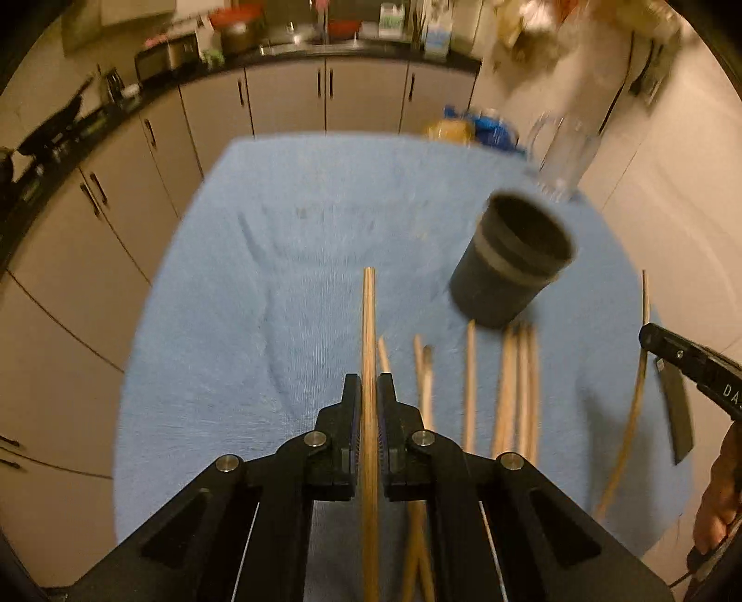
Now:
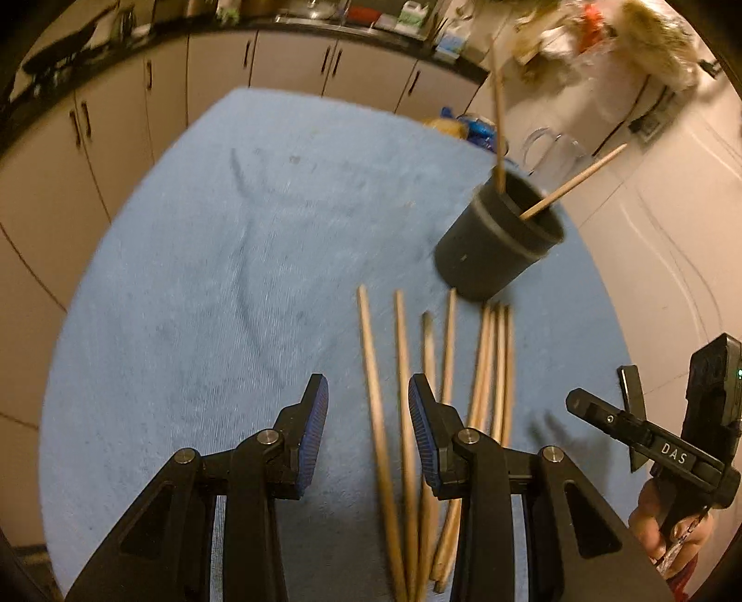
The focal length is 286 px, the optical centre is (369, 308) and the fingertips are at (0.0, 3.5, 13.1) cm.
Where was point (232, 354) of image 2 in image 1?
[271, 420]
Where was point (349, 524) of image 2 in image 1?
[382, 540]
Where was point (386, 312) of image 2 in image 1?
[407, 360]
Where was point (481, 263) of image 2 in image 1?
[491, 295]
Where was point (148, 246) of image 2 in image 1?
[180, 328]
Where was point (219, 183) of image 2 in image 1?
[234, 252]
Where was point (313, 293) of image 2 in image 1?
[336, 353]
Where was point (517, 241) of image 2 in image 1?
[523, 272]
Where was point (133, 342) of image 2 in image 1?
[182, 418]
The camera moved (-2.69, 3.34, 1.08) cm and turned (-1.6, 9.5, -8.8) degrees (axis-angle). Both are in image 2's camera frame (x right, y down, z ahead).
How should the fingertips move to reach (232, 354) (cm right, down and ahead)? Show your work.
Same point in image 1: (271, 420)
Lens distortion: too large to triangulate
Estimated depth ≈ 16.7 cm
Right of the camera ≈ -8.8 cm
Down from the camera ≈ 2.9 cm
Offset = (right, down, depth) − fingertips = (-8.8, 2.9, 16.7) − (0.0, 3.5, 13.1) = (-8.8, -0.6, 3.6) cm
If I closed now, would that point be between the fingertips? no
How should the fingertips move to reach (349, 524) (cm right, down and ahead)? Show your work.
Same point in image 1: (382, 540)
Lens distortion: noticeable, but triangulation still works here
With the camera's turn undone = (382, 540) rotated by (1.6, -9.5, 8.8) degrees = (300, 526)
Disparity in x = 300 − 349 = -49 px
Pixels from centre = 300 − 369 = -69 px
Depth = (focal length × move right − pixels from centre × move ahead) / disparity = (286 × (-2.69) − (-69) × 1.08) / (-49) = (-769.34 − (-74.52)) / (-49) = -694.82 / (-49) = 14.2 cm
Right of the camera ≈ -1.3 cm
Down from the camera ≈ 13.7 cm
Offset = (right, down, depth) − fingertips = (-1.3, 13.7, 14.2) − (0.0, 3.5, 13.1) = (-1.3, 10.2, 1.1) cm
If I closed now, would that point be between the fingertips? no
